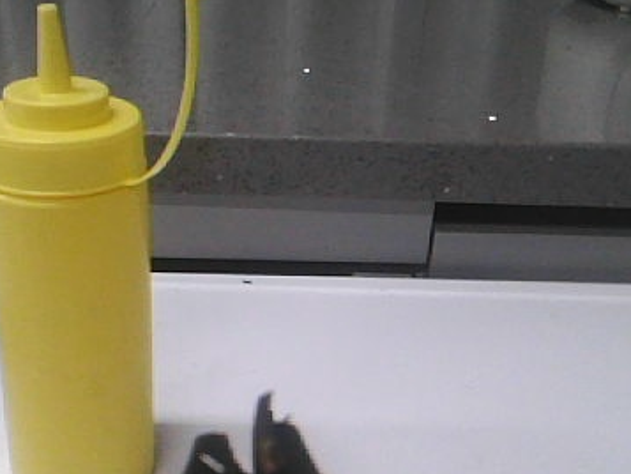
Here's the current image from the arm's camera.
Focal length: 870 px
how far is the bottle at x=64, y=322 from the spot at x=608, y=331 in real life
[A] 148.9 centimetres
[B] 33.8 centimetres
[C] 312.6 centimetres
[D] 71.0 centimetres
B
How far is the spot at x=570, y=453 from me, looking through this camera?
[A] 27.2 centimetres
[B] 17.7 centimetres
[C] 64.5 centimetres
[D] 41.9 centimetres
D
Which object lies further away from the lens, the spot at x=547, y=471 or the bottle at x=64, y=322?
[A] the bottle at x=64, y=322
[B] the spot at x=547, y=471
B
